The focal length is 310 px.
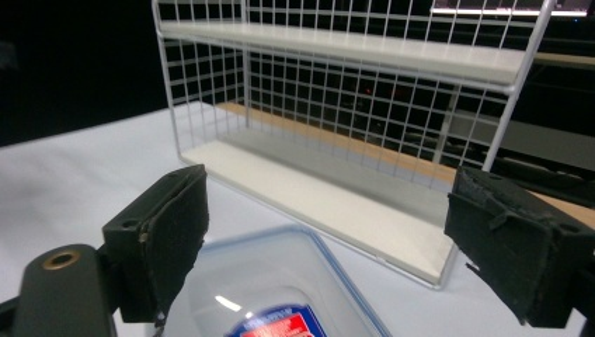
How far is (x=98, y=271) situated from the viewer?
57mm

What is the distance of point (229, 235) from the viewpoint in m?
0.340

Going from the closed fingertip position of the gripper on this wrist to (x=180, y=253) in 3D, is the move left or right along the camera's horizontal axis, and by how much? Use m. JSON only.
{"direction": "left", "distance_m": 0.038}

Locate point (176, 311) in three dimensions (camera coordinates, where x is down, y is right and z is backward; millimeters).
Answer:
(119, -101, -252)

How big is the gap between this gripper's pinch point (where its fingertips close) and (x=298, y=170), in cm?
33.6

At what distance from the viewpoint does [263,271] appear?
294 mm

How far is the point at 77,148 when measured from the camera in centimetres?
50.4

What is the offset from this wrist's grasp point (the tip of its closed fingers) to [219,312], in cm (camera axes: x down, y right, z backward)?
(11.4, -7.3, -14.2)

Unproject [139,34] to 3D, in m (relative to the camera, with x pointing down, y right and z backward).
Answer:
(-0.327, -0.385, -0.741)

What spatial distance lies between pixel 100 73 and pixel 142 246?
0.781 m

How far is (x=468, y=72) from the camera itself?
0.214 metres

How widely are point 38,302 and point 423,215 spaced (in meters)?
0.369

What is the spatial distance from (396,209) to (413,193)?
0.052 metres

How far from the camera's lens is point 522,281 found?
2.52 inches

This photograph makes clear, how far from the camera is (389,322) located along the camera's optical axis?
0.833ft

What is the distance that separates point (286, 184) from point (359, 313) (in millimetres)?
197

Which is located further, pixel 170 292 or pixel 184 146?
pixel 184 146

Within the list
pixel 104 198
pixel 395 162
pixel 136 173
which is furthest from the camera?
pixel 395 162

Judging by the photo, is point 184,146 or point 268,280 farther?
point 184,146

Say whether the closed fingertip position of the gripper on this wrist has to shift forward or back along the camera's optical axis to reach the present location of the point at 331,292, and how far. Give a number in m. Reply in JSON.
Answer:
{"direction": "forward", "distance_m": 0.164}

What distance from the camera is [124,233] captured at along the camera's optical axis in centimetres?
6.1

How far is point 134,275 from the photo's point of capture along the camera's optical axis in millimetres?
63

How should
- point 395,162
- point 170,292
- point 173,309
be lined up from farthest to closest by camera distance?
point 395,162
point 173,309
point 170,292

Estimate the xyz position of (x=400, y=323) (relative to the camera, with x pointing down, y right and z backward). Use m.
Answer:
(0.130, 0.086, -0.253)

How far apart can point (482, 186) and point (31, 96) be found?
77.5cm

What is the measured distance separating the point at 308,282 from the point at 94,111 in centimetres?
66.2

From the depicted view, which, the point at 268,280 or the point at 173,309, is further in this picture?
the point at 268,280
